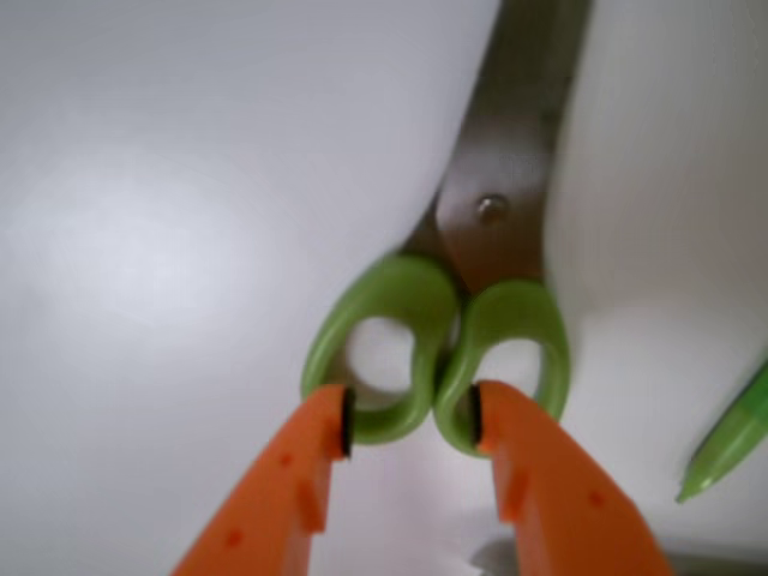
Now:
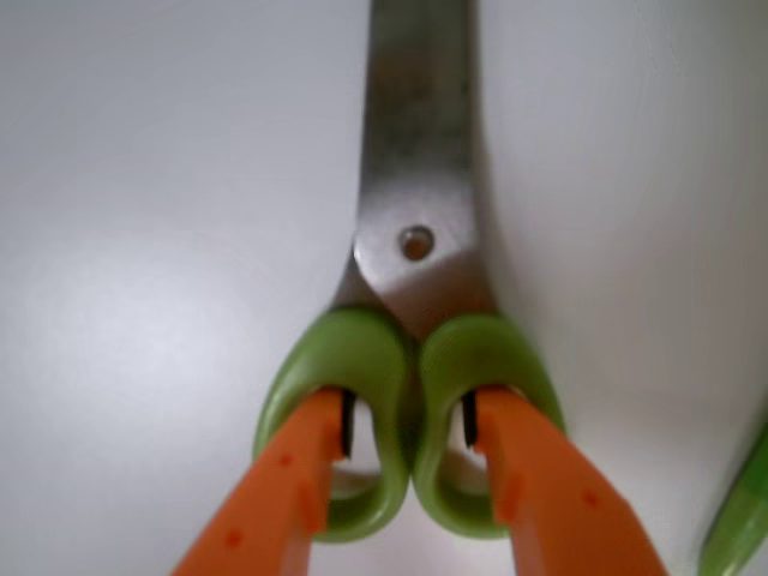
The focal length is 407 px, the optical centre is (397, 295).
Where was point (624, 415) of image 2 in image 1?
[656, 339]
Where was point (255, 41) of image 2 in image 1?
out of view
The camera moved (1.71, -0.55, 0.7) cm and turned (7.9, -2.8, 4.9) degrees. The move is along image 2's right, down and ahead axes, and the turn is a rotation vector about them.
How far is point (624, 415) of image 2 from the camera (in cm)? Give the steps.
Match in image 1: (656, 339)
Lens distortion: small
With the camera's turn undone = (656, 339) rotated by (-7.9, 2.8, -4.9) degrees = (696, 375)
Shift in x = 696 - 624 = 72 px
Pixels from centre = 696 - 397 = 299 px
Depth = (focal length × move right - pixels from centre × move ahead) / shift = (407 × 1.71 - 299 × 0.7) / 72 = (695.97 - 209.3) / 72 = 486.67 / 72 = 6.8 cm
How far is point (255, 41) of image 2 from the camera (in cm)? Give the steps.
Match in image 1: out of view, so can't triangulate
Depth by eye ≈ 4.8 cm
